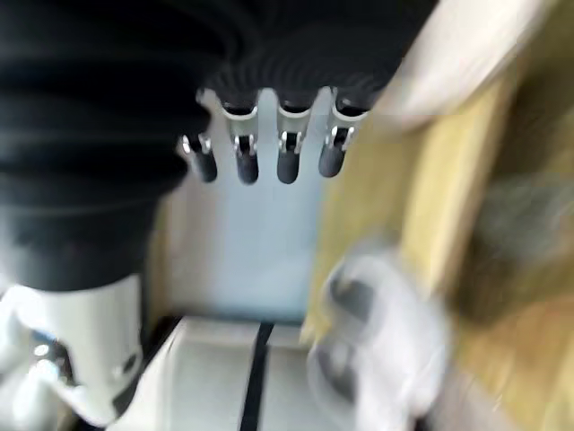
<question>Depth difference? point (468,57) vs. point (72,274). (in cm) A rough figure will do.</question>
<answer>13</answer>
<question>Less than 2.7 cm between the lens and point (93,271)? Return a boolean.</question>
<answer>false</answer>
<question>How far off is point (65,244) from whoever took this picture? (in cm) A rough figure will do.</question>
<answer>6</answer>
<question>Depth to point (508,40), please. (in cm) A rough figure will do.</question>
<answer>18</answer>
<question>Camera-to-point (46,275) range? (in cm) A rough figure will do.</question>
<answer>6</answer>
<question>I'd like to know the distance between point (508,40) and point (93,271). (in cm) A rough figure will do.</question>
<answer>26</answer>
